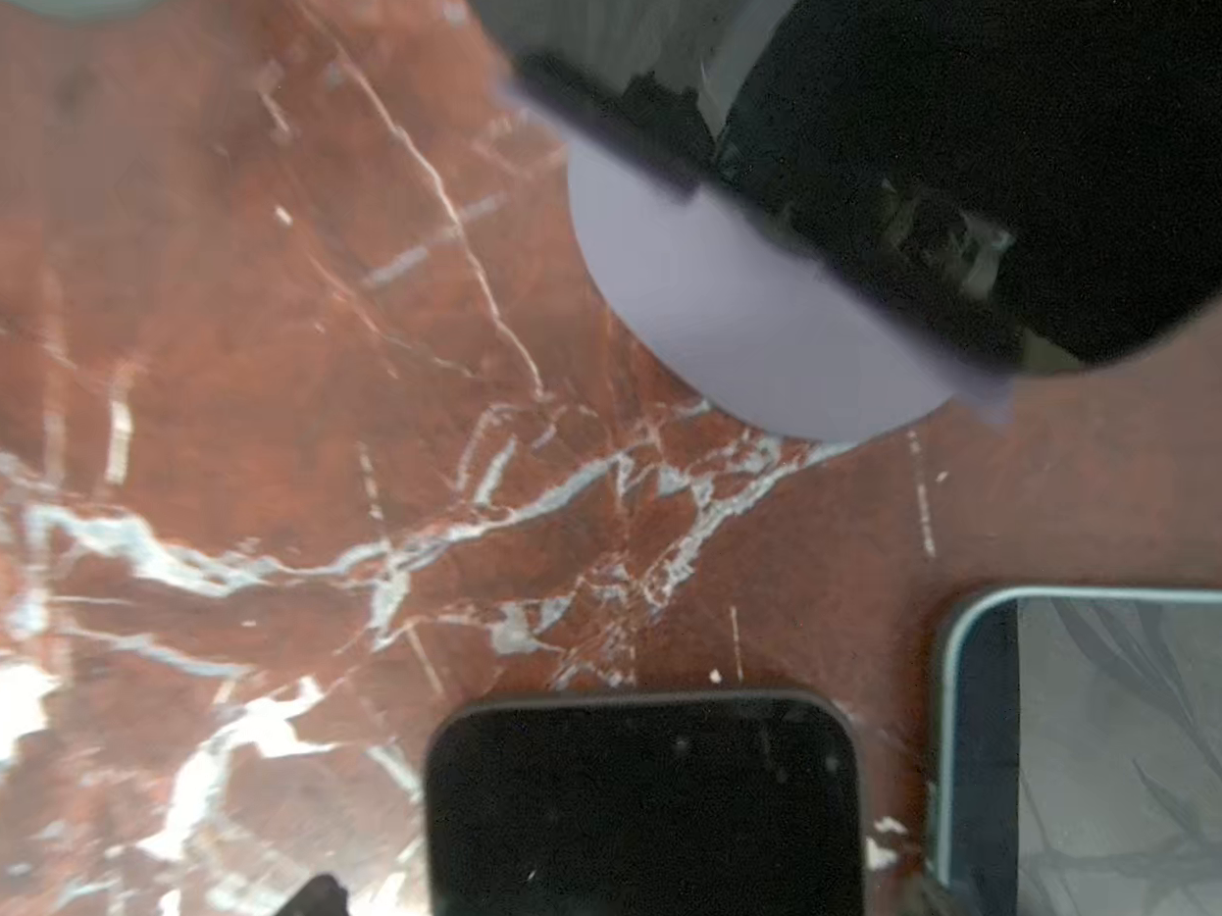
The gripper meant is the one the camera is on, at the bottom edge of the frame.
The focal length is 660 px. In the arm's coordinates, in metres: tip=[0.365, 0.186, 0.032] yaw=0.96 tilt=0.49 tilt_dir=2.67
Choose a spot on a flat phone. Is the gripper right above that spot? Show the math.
Flat phone: pixel (643, 803)
Where the gripper would land: (627, 865)
Gap right in the image ≈ 0.003 m
Gap up in the image ≈ 0.010 m
Image right, in the arm's axes = (cos(yaw), sin(yaw)) = (cos(0.96), sin(0.96)) = (0.574, 0.819)
Image up, in the arm's axes = (-sin(yaw), cos(yaw)) = (-0.819, 0.574)
Move = gap right × image right + gap up × image up = 0.003 × (0.574, 0.819) + 0.010 × (-0.819, 0.574) = (-0.006, 0.008) m
New position = tip + move = (0.365, 0.186) + (-0.006, 0.008) = (0.359, 0.194) m
Length of the move = √((-0.006)² + 0.008²) = 0.010 m
Lined up (within 0.02 m)? 0.010 < 0.02, so yes
